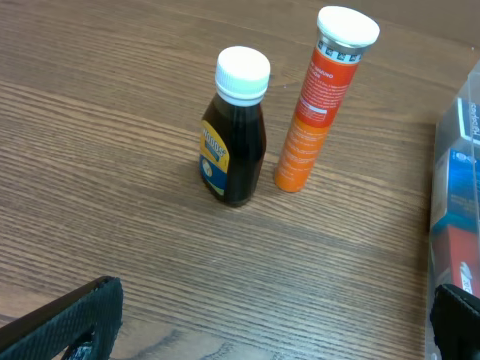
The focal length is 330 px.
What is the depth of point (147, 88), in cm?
31.6
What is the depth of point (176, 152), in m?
0.27
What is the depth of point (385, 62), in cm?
44.7
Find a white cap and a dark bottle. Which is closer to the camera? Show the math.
White cap: pixel (242, 73), depth ≈ 17.2 cm
Dark bottle: pixel (233, 134), depth ≈ 19.9 cm
Compare the depths: 17.2 < 19.9
Closer: white cap
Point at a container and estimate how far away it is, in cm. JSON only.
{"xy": [349, 30], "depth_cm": 16.9}
